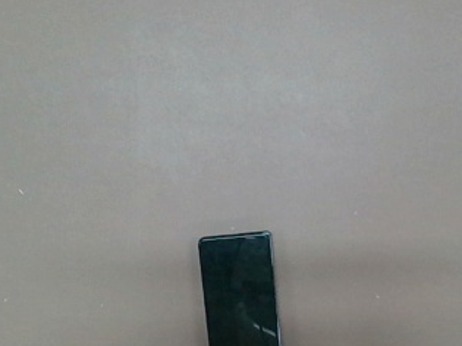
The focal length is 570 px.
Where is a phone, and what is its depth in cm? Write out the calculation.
Pixel: (238, 276)
Opposite edges: (206, 314), (276, 308)
Size in the image = √((276 - 206)² + (314 - 308)²) = 70 px
Physical size ≈ 7.0 cm
Depth = focal length · physical size / size in the image = 570 · 7.0 / 70 = 57.0 cm
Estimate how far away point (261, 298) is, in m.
0.562
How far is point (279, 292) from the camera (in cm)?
57.1
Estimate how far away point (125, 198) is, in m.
0.559
